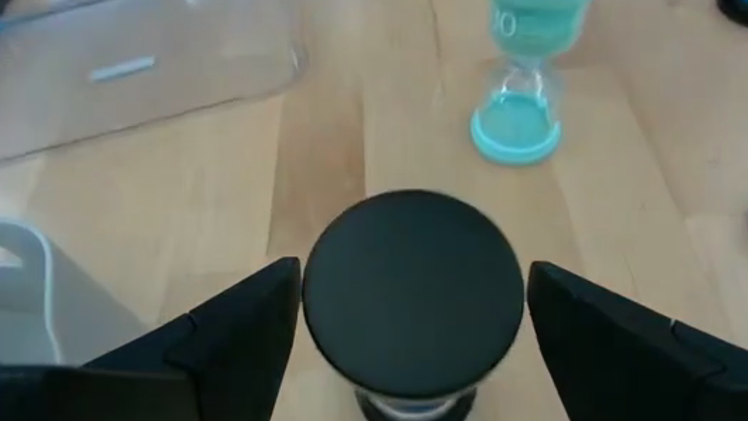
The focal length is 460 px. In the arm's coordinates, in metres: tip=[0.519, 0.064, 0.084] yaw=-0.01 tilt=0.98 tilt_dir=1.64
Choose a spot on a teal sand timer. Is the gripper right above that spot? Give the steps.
Teal sand timer: pixel (533, 53)
Spot straight below the gripper: (412, 278)
Error right in the image ≈ 0.051 m
Error up in the image ≈ 0.100 m
Image right, in the arm's axes = (cos(yaw), sin(yaw)) = (cos(-0.01), sin(-0.01)) = (1.000, -0.010)
Image up, in the arm's axes = (-sin(yaw), cos(yaw)) = (0.010, 1.000)
Move = error right × image right + error up × image up = 0.051 × (1.000, -0.010) + 0.100 × (0.010, 1.000) = (0.052, 0.099) m
Goal = tip + move = (0.519, 0.064) + (0.052, 0.099) = (0.571, 0.163) m
Distance to move = √(0.052² + 0.099²) = 0.112 m
Lined up (within 0.02 m)? 0.112 ≥ 0.02, so no
